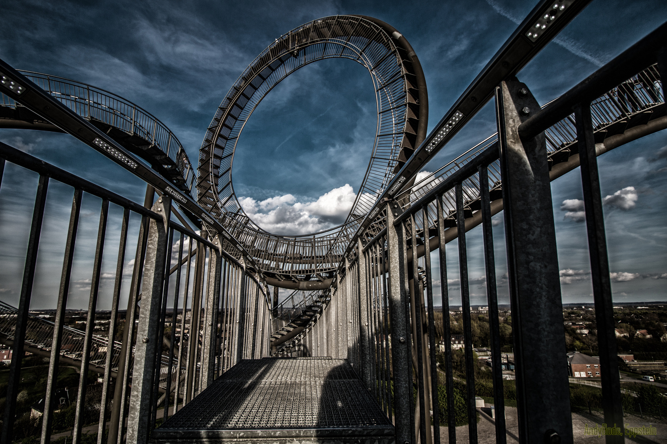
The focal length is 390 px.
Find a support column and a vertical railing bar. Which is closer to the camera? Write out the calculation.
Support column: pixel (363, 316), depth ≈ 291.3 cm
Vertical railing bar: pixel (598, 271), depth ≈ 88.2 cm
Comparison: 88.2 < 291.3
Closer: vertical railing bar
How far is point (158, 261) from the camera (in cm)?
194.2
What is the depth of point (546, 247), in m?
1.05
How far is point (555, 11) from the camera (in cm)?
101.5
